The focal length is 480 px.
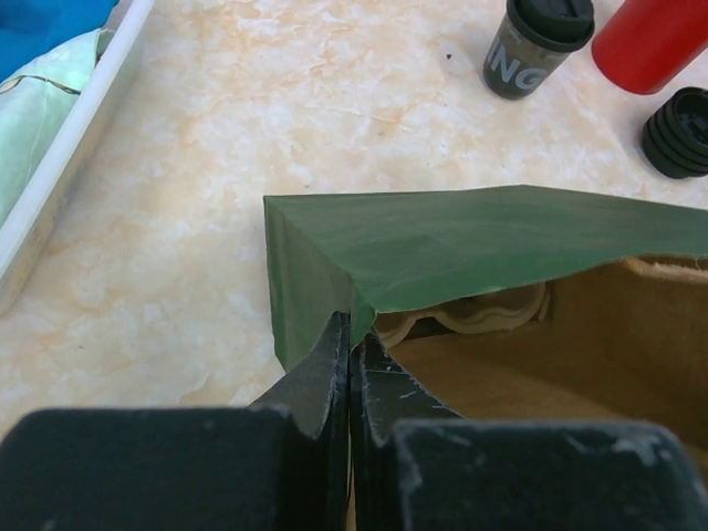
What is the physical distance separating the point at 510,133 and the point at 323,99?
0.20 m

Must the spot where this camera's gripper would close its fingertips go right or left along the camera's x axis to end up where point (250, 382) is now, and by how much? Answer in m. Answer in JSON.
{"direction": "left", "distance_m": 0.078}

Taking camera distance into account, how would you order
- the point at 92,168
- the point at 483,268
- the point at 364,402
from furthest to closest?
the point at 92,168, the point at 483,268, the point at 364,402

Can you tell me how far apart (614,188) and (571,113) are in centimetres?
10.3

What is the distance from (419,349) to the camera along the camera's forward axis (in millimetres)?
328

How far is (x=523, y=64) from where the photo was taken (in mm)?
479

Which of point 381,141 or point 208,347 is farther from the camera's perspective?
point 381,141

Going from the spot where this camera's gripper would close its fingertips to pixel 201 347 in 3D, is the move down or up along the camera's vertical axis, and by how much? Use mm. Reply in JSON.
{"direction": "down", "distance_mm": 44}

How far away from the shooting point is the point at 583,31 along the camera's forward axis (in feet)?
1.46

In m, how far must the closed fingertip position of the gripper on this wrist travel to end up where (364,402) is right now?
0.07

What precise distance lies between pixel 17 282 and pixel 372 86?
0.37m

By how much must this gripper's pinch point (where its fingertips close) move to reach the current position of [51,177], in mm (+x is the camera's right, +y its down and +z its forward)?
(-182, -73, 136)

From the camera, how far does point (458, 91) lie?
52.5 centimetres

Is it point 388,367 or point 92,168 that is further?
point 92,168

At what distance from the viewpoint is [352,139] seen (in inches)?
18.54

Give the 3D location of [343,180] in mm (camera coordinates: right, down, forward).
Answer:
(-10, -80, 451)

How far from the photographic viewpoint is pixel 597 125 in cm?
55.1

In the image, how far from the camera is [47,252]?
36.9cm

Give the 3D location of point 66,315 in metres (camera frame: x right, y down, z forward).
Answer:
(-0.216, 0.038, 0.355)

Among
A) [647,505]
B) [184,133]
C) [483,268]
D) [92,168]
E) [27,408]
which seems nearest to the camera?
[647,505]

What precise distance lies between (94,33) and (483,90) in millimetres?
386

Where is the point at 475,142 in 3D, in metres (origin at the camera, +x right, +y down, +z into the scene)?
(0.127, -0.130, 0.502)

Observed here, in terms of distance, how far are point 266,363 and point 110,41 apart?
0.900 ft

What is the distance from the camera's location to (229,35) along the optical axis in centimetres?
49.0

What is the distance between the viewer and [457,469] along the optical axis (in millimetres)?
31

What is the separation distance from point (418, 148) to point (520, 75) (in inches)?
5.23

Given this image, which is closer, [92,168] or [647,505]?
[647,505]
